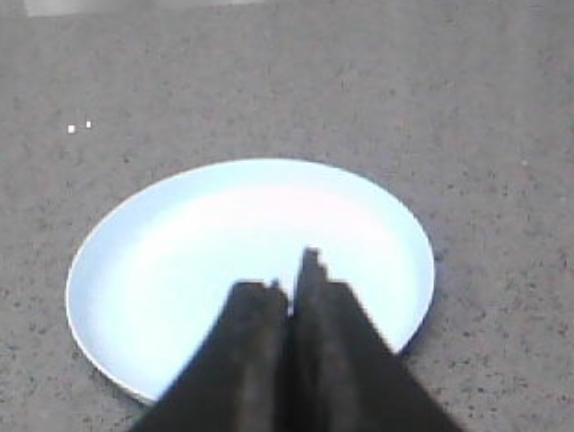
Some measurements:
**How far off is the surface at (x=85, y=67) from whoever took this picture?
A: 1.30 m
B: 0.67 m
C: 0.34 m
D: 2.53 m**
B

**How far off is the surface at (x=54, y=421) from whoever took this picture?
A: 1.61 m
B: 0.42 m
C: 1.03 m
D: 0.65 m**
B

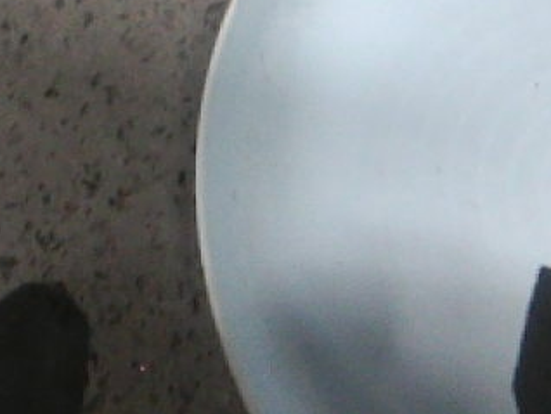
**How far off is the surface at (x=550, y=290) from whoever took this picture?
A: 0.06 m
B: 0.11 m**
B

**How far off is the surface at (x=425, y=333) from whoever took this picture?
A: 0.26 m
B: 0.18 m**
B

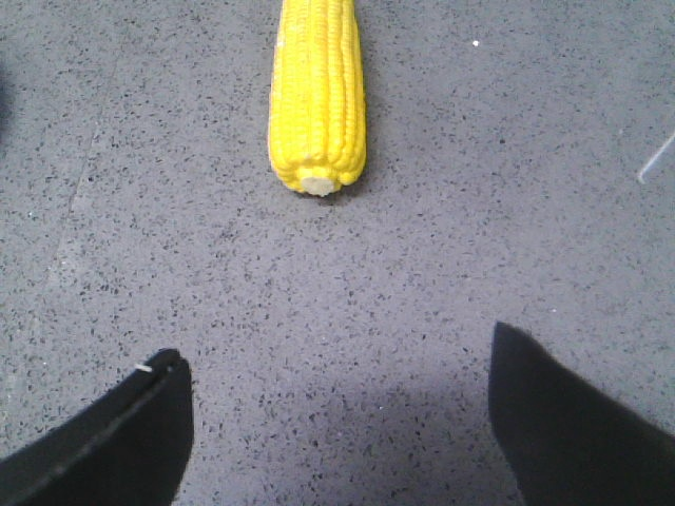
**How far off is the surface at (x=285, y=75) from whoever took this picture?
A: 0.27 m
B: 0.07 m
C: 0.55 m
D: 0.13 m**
A

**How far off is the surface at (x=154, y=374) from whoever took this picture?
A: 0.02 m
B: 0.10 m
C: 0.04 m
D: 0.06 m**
B

